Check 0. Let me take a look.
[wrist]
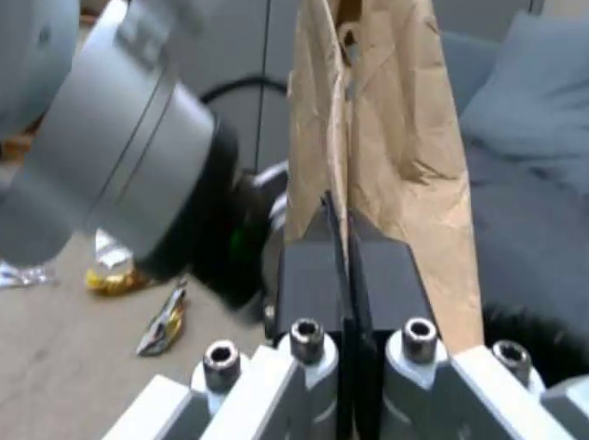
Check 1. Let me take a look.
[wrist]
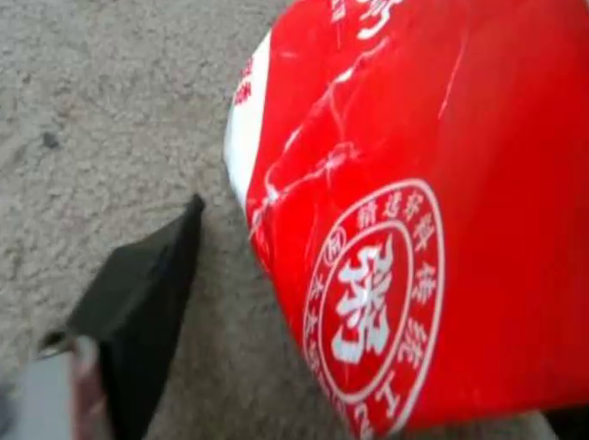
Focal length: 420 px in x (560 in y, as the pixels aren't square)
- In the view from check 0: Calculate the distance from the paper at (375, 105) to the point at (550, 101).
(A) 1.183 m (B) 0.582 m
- A
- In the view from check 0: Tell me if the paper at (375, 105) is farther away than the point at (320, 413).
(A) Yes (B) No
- A
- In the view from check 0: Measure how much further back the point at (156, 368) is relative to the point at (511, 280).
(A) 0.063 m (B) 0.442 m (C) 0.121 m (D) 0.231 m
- D
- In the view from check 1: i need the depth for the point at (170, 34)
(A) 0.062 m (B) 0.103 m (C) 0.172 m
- C
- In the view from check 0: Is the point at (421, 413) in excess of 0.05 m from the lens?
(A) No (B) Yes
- B
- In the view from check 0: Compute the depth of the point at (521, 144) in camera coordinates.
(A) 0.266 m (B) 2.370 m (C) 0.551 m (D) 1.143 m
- D
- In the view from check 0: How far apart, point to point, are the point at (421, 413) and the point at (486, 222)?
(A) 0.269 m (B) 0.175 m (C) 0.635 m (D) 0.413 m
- C
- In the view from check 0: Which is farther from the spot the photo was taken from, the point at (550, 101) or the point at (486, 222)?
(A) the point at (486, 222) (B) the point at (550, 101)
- B
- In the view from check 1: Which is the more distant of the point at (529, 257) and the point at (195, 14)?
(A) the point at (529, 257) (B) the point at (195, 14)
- B
